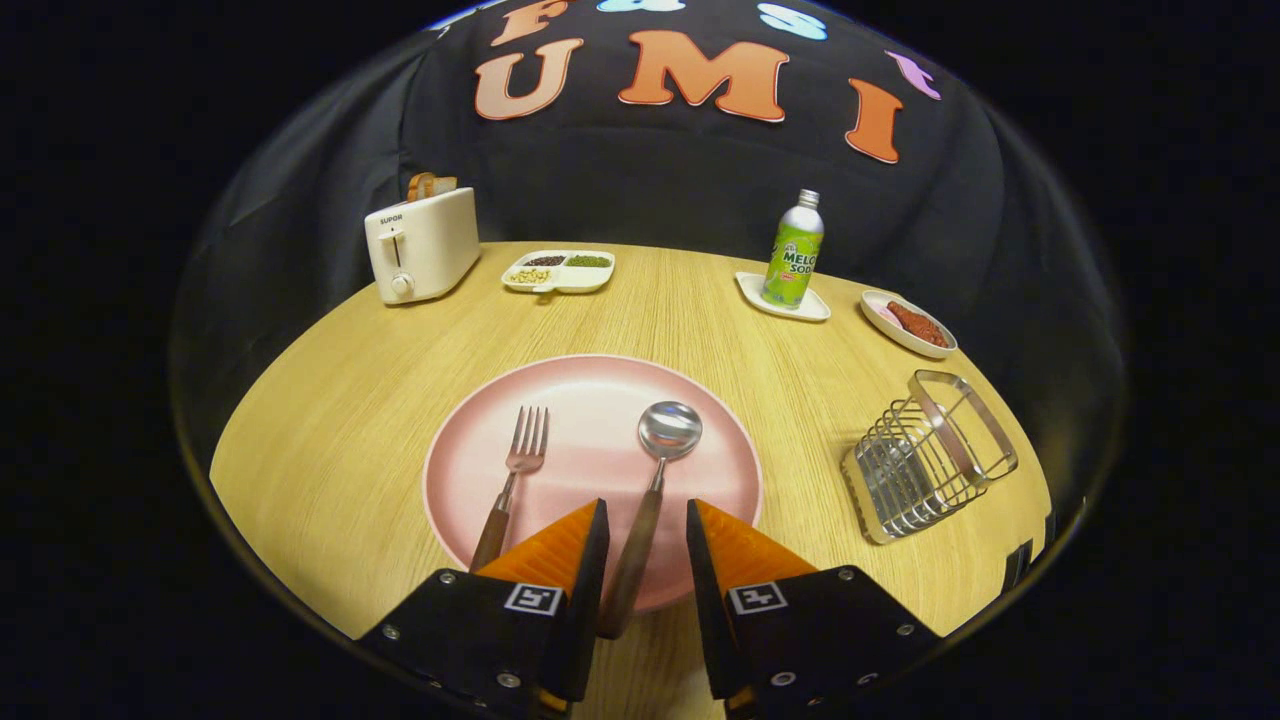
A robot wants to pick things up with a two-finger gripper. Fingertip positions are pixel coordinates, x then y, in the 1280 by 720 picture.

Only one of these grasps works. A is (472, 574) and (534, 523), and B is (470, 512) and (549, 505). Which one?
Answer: B

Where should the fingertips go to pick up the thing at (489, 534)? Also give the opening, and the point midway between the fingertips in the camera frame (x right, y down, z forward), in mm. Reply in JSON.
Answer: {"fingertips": [[482, 518], [536, 527]], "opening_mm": 32, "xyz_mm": [-76, 94, 150]}

